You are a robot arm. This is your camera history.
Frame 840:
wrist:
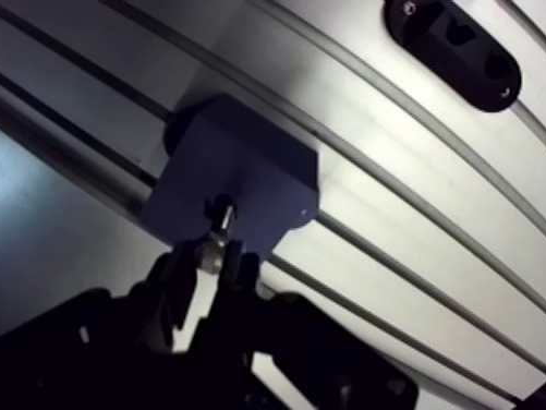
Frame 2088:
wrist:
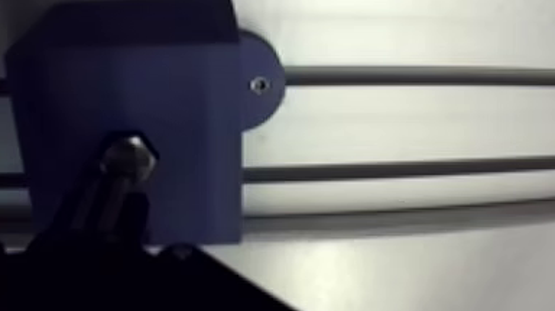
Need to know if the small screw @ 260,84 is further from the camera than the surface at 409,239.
no
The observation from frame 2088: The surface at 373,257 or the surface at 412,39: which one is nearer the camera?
the surface at 412,39
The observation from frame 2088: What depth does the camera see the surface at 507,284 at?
roughly 309 mm
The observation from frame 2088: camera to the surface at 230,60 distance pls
roughly 164 mm
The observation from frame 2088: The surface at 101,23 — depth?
roughly 181 mm
